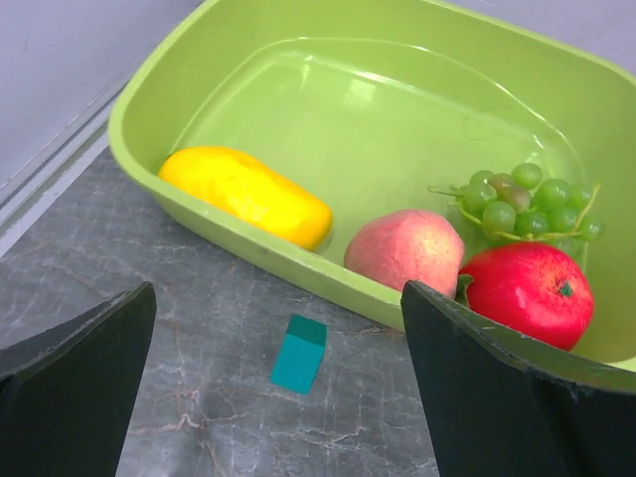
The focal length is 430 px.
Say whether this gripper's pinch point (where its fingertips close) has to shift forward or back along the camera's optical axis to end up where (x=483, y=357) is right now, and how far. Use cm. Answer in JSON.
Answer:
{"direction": "back", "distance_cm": 5.5}

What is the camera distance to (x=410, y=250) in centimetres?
25.0

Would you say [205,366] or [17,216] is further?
[17,216]

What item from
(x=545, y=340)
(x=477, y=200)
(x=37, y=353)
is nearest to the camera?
(x=37, y=353)

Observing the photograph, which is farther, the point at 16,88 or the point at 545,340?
the point at 16,88

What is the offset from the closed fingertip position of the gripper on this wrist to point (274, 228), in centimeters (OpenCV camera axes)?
(-1.4, -2.5, 12.1)

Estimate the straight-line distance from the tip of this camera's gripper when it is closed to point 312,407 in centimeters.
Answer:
14.5

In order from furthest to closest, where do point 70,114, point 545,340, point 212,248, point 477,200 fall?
point 70,114 → point 212,248 → point 477,200 → point 545,340

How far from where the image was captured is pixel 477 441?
0.316 feet

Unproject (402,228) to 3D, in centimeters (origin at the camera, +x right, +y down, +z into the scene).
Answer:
(4.9, -0.6, 25.8)

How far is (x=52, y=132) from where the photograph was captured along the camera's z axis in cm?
37.7

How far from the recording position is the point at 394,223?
26.4cm

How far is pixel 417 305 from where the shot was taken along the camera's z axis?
13.7cm

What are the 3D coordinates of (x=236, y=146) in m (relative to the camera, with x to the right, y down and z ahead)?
(-0.069, -0.077, 0.356)

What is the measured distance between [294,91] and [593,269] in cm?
28.1

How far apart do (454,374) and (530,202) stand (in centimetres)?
20.6

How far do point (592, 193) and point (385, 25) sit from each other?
0.224 meters

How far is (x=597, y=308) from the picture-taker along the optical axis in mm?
288

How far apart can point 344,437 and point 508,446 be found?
0.194m

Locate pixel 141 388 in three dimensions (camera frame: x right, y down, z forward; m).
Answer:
(-0.106, 0.090, 0.250)

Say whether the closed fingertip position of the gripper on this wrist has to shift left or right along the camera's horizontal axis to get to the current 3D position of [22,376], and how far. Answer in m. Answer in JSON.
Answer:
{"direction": "left", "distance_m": 0.038}

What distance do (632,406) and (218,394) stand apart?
0.238m

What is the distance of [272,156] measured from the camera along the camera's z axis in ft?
1.179

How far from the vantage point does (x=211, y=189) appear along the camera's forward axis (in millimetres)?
269

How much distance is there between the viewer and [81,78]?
0.385m

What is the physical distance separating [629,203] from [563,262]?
0.101 metres

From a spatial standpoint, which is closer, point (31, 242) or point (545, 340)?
point (545, 340)
